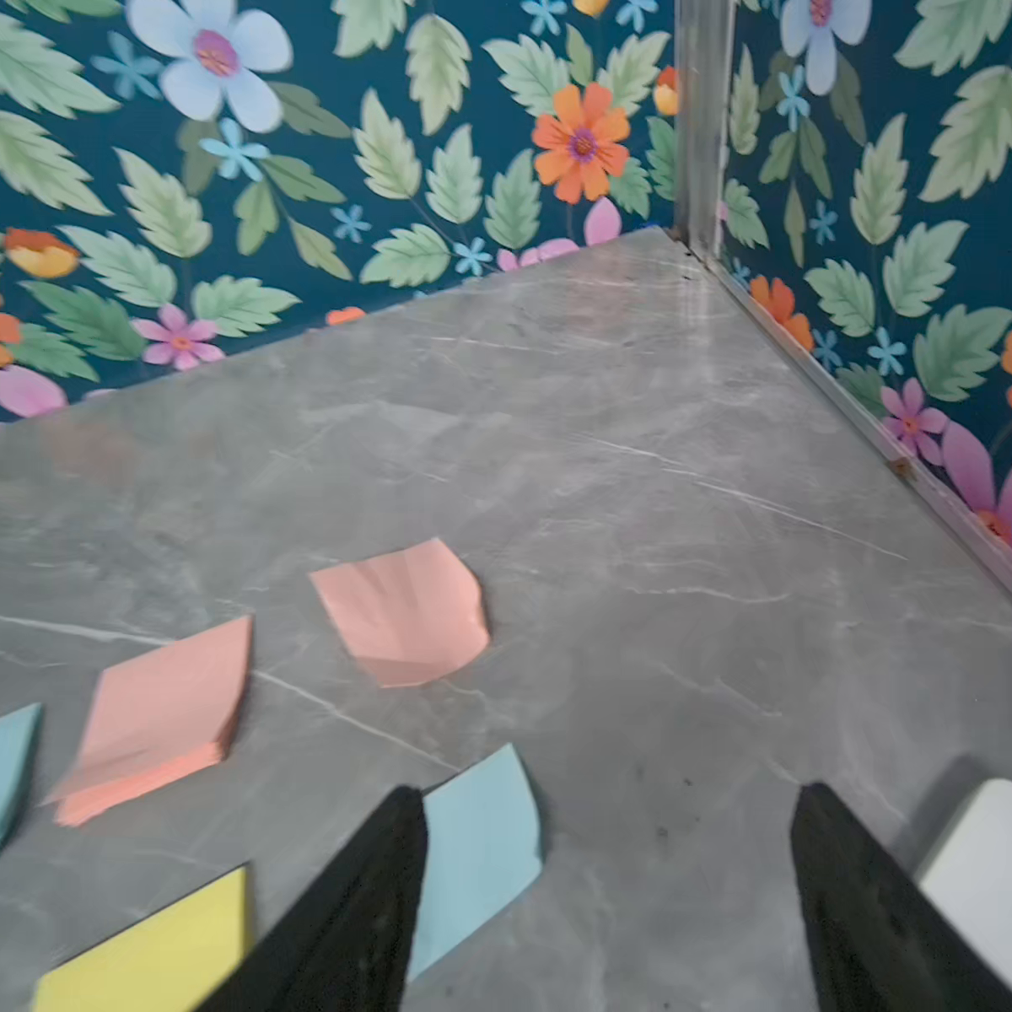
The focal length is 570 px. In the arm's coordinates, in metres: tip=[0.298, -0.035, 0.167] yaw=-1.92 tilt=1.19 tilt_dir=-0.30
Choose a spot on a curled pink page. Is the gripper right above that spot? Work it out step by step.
Curled pink page: pixel (406, 599)
Where the gripper would land: (647, 938)
Offset right in the image: about -0.122 m
Offset up in the image: about 0.139 m
Image right, in the arm's axes = (cos(yaw), sin(yaw)) = (cos(-1.92), sin(-1.92)) = (-0.342, -0.940)
Image up, in the arm's axes = (-sin(yaw), cos(yaw)) = (0.940, -0.342)
Move = offset right * image right + offset up * image up = -0.122 * (-0.342, -0.940) + 0.139 * (0.940, -0.342) = (0.172, 0.067) m
New position = tip + move = (0.298, -0.035) + (0.172, 0.067) = (0.470, 0.032) m
Length of the move = sqrt(0.172^2 + 0.067^2) = 0.185 m
Lined up (within 0.02 m)? 0.185 >= 0.02, so no
